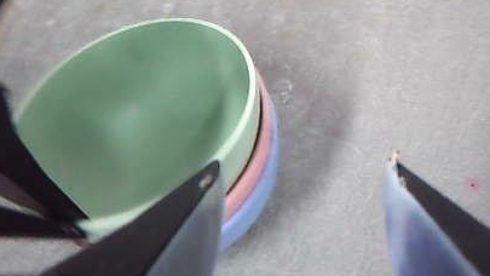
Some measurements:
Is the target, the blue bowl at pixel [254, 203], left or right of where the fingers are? Left
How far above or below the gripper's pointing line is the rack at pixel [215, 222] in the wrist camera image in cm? Not in the image
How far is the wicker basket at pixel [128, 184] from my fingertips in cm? No wicker basket visible
